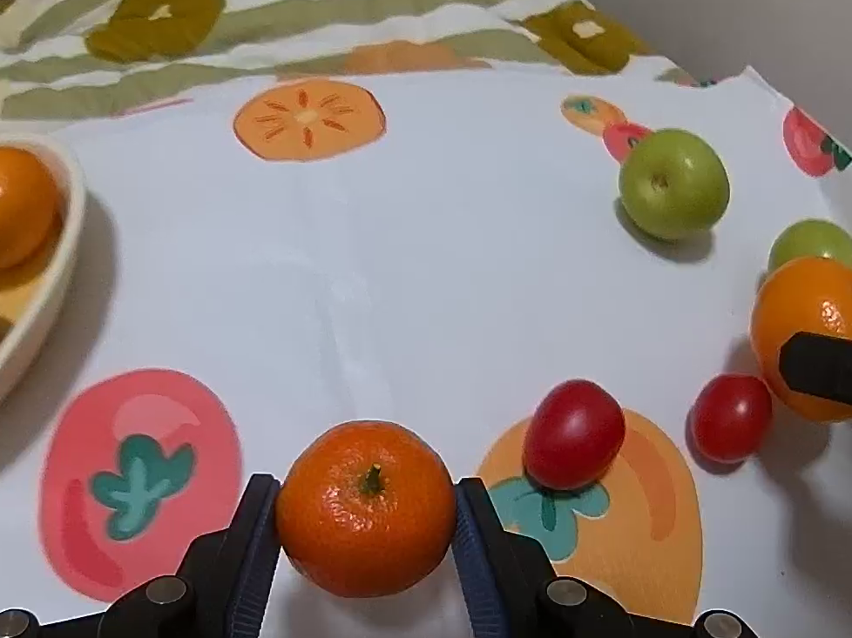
**Is the cream bowl at [58, 275] nearer the camera than the small mandarin at [368, 519], or is it the reverse? Format: JSON**
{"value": "small mandarin"}

**The small mandarin at [368, 519] less wide than 7 cm? Format: JSON**
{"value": true}

**Distance, the cream bowl at [58, 275] to the striped green-and-orange quilt at [285, 14]? Use centimetres. Format: JSON**
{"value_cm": 66.9}

